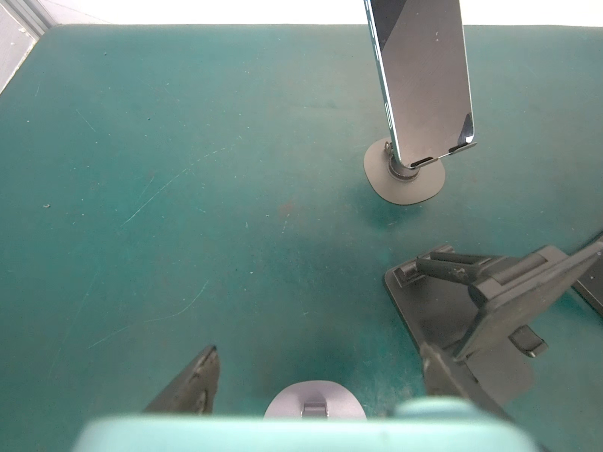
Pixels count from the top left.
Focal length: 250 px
Where along the depth axis is the point at (116, 206), counting from the camera?
~285mm
Where along the depth axis is the point at (28, 103), counting from the camera?
~363mm
Where along the depth axis is the point at (400, 320), counting from the camera?
~213mm
Where along the depth axis is the point at (213, 68), counting from the camera?
~358mm
